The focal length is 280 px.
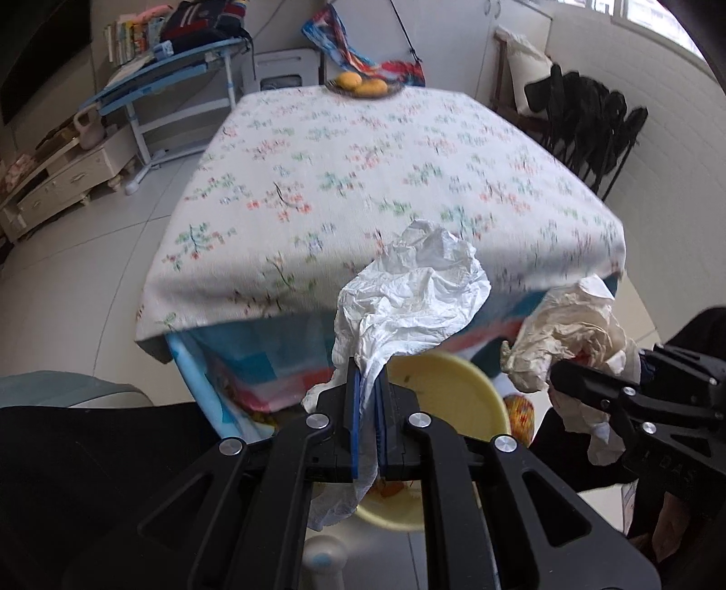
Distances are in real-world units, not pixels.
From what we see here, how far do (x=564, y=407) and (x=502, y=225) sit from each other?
143 millimetres

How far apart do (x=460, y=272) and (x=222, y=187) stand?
0.690 ft

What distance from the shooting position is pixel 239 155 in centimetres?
25.5

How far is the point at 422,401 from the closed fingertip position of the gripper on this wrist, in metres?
0.349

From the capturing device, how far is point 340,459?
0.065 meters

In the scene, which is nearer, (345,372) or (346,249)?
(345,372)

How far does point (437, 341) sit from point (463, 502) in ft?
0.257

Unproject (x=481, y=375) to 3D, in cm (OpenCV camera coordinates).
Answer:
(14.1, 9.5, 29.9)

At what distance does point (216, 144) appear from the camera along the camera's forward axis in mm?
275

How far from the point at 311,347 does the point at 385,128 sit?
27.9 centimetres

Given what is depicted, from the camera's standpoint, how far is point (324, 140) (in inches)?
10.94

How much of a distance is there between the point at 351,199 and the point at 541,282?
0.613 feet

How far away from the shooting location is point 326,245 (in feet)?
0.565

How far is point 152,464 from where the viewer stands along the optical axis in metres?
0.188

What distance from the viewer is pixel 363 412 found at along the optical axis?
10.0 cm

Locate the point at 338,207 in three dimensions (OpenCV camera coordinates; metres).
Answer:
(-0.017, -0.064, 0.198)

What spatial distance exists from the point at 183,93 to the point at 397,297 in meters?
1.646

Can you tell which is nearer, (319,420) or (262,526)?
(262,526)

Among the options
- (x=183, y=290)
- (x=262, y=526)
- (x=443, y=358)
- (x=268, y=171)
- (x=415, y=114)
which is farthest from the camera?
(x=415, y=114)

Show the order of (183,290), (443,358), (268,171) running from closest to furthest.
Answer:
(183,290), (268,171), (443,358)

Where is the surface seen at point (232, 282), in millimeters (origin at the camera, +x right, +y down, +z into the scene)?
(-82, -8, 165)

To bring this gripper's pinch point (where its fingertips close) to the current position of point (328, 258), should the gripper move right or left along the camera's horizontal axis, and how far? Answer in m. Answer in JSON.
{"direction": "left", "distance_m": 0.020}

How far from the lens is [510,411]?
0.450 metres

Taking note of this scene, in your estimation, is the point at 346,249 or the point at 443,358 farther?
the point at 443,358

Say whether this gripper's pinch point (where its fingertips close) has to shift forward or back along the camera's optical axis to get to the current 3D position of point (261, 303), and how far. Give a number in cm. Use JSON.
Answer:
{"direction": "forward", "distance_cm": 4.8}

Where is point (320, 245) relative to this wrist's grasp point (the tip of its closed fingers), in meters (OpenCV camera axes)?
(-0.025, -0.066, 0.042)

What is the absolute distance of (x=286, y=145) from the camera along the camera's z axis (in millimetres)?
270
